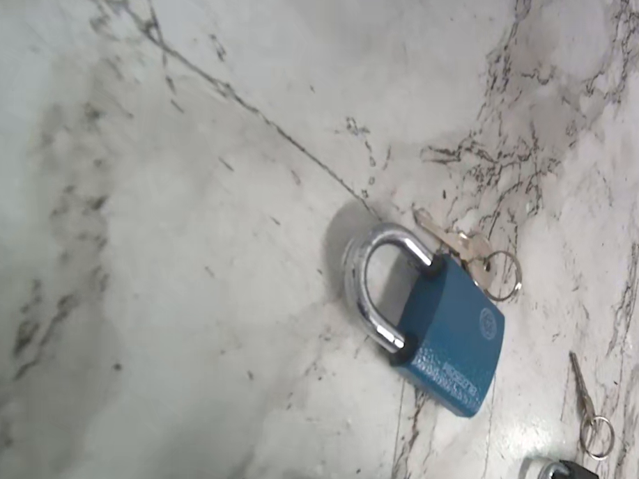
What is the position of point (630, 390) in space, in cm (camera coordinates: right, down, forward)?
(18.6, 8.3, 23.7)

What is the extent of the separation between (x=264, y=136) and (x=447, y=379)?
7.8 centimetres

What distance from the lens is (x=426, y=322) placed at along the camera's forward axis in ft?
0.422

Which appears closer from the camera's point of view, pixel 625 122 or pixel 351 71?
pixel 351 71

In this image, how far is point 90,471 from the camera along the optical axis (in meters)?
0.094

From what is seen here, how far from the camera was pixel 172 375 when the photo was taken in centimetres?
10.4

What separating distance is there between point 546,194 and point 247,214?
14.5 centimetres

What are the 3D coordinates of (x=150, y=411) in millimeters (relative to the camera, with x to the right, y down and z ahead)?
(-32, 32, 101)

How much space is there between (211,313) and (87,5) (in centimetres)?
5.7

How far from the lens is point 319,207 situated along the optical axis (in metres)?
0.130

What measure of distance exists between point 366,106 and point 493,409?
108mm

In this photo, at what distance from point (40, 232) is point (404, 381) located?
3.60 inches

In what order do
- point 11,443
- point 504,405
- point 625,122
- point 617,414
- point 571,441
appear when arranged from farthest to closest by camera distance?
1. point 625,122
2. point 617,414
3. point 571,441
4. point 504,405
5. point 11,443

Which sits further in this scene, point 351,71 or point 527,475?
point 527,475

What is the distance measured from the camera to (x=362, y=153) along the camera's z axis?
0.462 ft

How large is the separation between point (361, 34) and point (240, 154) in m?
0.055

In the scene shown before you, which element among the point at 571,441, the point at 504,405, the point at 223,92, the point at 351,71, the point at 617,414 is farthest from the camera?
the point at 617,414

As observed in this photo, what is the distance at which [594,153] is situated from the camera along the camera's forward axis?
0.775 feet

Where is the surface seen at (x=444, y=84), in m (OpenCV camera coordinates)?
(0.045, -0.050, 0.166)

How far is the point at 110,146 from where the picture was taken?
0.106 m

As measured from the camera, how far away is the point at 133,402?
100 mm

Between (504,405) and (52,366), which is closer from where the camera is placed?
(52,366)

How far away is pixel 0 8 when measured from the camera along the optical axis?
0.331 feet
